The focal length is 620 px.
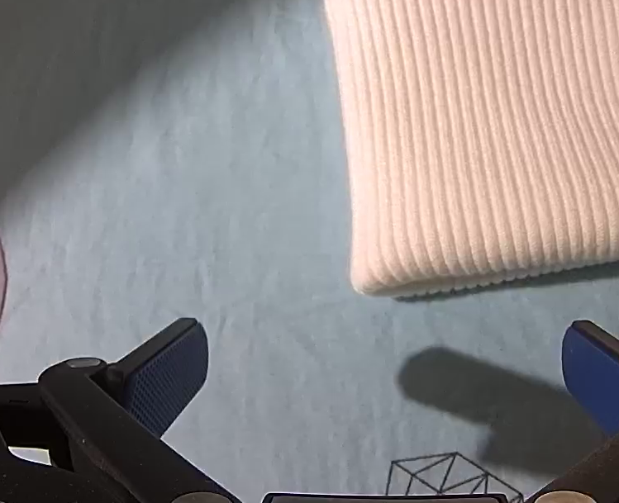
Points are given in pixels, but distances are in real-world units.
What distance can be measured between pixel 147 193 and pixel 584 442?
0.190m

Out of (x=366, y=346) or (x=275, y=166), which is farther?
(x=275, y=166)

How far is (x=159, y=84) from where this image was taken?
26.9cm

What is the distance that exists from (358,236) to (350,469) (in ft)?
0.252

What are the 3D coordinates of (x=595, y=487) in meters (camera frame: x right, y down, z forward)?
(0.033, 0.029, 0.065)

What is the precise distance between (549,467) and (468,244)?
7.9 centimetres

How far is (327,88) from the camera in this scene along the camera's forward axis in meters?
0.250

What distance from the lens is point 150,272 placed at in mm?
236

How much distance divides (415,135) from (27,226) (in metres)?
0.173

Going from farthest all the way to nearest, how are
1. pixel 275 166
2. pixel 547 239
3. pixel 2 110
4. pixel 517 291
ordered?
pixel 2 110
pixel 275 166
pixel 517 291
pixel 547 239

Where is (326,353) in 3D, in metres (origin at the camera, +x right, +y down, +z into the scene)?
(0.005, 0.035, 0.211)

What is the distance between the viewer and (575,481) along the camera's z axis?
6.7 centimetres

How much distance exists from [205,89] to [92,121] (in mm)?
56

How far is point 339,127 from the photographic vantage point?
0.241 m

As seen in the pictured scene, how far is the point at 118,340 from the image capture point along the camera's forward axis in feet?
0.754

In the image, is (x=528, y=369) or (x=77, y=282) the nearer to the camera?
(x=528, y=369)

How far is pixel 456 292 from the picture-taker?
8.27 inches

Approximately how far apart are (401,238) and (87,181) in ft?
0.472

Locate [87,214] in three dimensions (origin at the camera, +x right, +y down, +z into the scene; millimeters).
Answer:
(-95, -14, 252)

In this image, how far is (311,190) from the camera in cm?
23.4

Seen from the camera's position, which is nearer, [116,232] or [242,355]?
[242,355]

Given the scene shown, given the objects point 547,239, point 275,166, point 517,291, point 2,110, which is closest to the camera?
point 547,239

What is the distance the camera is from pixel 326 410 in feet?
0.664
